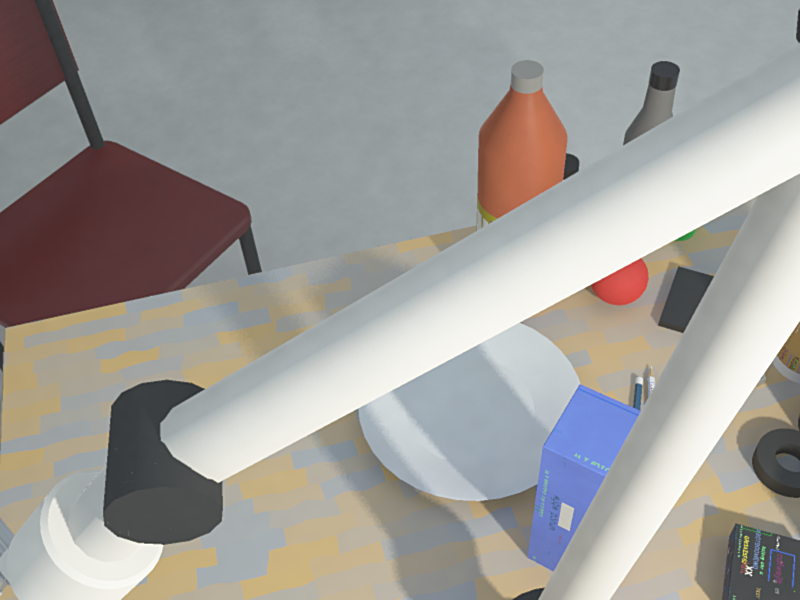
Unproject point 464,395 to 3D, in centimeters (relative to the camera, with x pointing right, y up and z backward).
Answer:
(7.0, -10.3, -97.8)

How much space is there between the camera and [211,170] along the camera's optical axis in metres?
2.457

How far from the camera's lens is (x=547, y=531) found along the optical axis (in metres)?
0.799

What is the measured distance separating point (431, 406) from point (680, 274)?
344mm

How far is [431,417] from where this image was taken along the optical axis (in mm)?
961

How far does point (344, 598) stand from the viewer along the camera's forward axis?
0.841 metres

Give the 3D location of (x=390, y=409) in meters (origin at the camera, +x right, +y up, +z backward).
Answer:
(-0.010, -0.116, -0.964)

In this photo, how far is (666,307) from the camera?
40.78 inches

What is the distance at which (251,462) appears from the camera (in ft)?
1.378

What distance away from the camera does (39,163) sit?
2.512m

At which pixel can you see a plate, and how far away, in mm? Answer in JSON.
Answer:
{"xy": [474, 418], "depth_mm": 958}

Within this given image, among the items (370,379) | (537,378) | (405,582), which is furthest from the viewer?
(537,378)

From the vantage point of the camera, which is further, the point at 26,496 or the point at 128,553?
the point at 26,496

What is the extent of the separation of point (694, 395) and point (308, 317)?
0.667 metres

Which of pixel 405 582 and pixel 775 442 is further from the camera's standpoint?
pixel 775 442

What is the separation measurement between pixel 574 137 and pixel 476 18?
0.645 m

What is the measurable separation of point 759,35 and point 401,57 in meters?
1.084

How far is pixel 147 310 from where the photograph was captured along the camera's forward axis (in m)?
1.084
